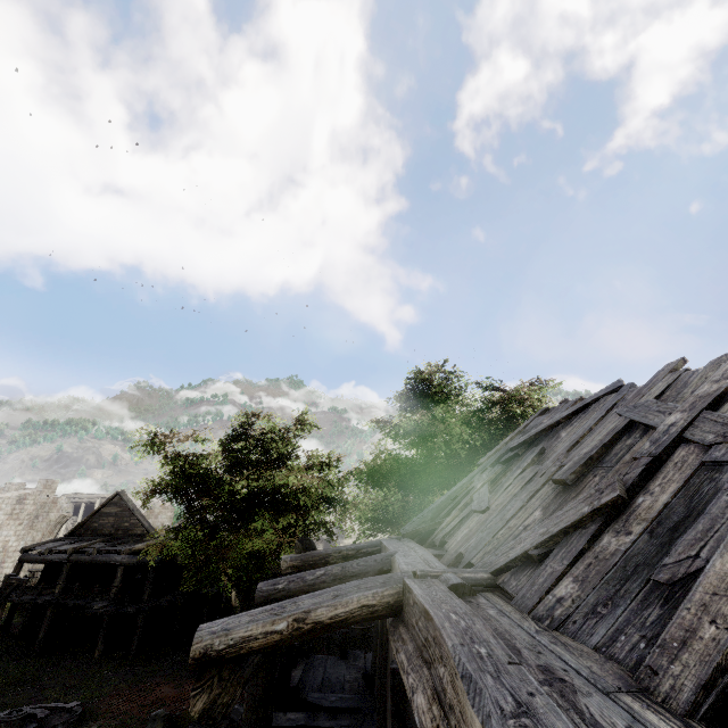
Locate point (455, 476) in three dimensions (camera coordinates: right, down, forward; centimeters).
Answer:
(421, 515, 1672)

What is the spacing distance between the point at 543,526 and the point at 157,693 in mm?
19164

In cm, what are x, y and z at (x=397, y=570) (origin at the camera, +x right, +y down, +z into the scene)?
(46, 283, 499)

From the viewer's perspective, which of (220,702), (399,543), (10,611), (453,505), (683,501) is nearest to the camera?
(683,501)

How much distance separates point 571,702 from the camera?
6.30 ft

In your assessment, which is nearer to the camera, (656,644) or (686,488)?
(656,644)

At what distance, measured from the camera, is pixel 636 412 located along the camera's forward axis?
4988mm

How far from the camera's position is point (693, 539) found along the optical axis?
2.63 meters

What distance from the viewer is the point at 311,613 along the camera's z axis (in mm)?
4059

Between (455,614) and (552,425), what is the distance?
18.1ft

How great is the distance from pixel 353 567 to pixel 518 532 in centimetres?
294

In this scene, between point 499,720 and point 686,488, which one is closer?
point 499,720

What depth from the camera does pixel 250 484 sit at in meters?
14.1

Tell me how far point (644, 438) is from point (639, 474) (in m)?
1.05

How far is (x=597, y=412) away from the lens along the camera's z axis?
20.9ft

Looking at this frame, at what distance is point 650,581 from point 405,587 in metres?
2.25

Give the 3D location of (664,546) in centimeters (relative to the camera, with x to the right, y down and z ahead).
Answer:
(232, 141, 281)

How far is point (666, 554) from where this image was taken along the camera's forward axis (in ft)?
8.97

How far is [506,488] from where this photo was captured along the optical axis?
642 cm

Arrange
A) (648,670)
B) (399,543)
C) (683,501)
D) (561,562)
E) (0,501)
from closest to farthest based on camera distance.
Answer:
(648,670), (683,501), (561,562), (399,543), (0,501)

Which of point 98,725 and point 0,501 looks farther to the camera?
point 0,501

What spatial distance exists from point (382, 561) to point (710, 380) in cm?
532

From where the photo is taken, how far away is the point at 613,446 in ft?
16.0
